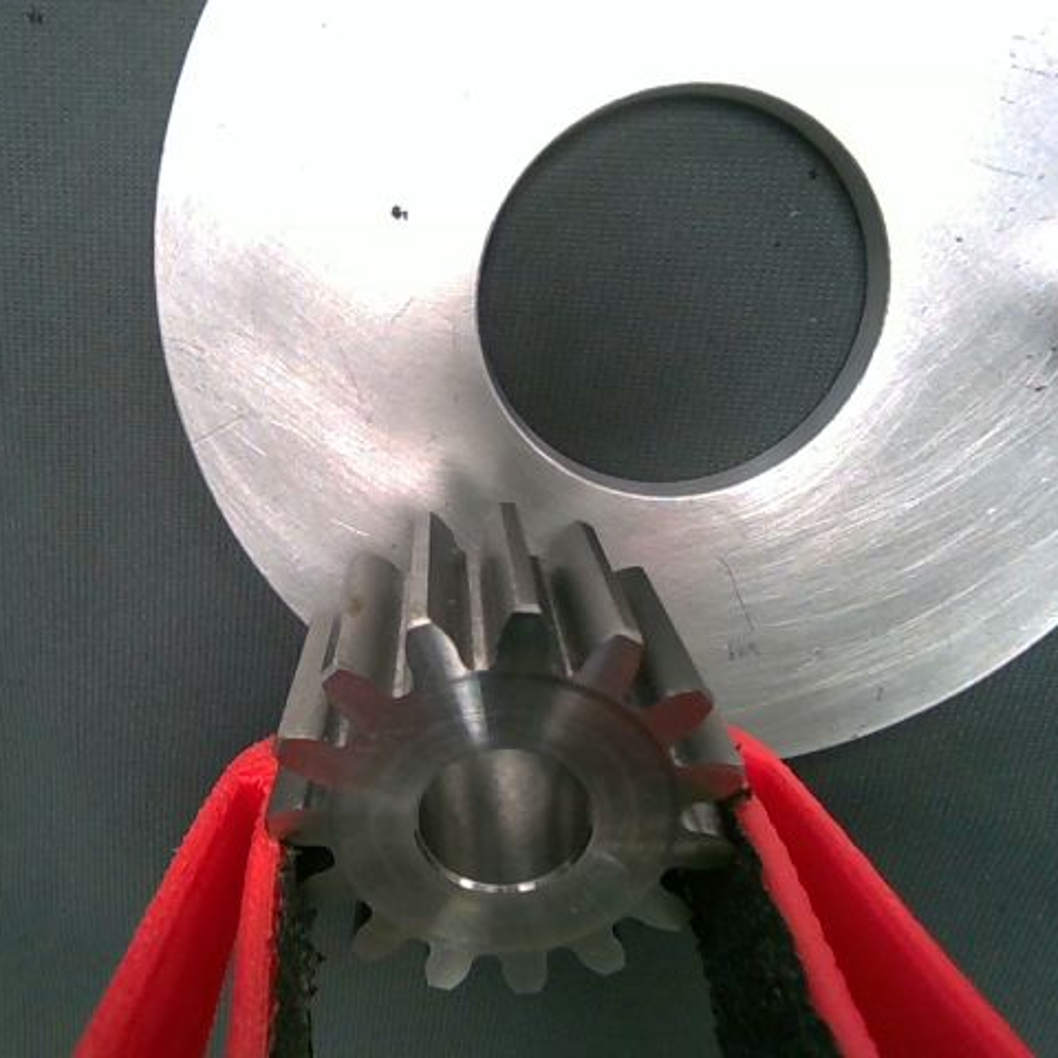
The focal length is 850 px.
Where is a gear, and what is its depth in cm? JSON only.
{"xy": [505, 750], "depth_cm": 7.4}
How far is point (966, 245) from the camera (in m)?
0.10
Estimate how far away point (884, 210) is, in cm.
10.0
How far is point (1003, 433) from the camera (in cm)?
10.7
